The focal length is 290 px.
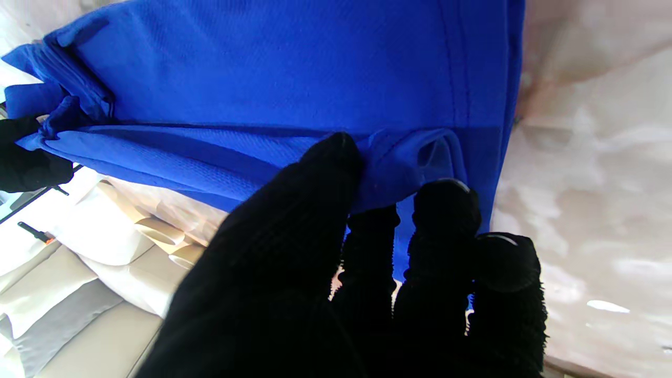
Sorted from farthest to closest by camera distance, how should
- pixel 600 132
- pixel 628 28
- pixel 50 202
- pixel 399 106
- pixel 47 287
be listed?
pixel 50 202 → pixel 47 287 → pixel 399 106 → pixel 600 132 → pixel 628 28

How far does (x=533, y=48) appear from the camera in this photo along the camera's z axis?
0.301ft

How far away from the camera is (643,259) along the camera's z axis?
124 mm

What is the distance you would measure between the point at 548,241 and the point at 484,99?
0.287 ft

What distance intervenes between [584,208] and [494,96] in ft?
0.218

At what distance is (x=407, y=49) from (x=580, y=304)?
0.578 ft

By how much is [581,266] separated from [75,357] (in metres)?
0.838

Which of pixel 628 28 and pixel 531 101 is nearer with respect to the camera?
pixel 628 28

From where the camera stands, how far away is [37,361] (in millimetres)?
575

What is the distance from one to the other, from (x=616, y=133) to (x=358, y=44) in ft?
0.325

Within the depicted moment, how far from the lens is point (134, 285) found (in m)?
0.658

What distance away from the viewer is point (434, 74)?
11.2 cm

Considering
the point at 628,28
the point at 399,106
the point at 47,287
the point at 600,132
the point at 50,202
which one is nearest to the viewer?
the point at 628,28

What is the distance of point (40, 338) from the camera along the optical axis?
609mm

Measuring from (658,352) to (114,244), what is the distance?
3.224 ft

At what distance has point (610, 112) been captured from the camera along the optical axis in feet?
0.307

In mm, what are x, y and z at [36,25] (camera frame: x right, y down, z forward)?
(-293, -162, 270)

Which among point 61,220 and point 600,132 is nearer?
point 600,132

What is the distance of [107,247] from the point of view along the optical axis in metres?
0.749

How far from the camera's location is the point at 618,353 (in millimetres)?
182

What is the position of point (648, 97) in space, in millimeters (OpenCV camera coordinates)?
(95, -29, 86)

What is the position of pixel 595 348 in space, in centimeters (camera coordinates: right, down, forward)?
(17.3, 10.5, 19.1)

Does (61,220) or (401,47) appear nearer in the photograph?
(401,47)
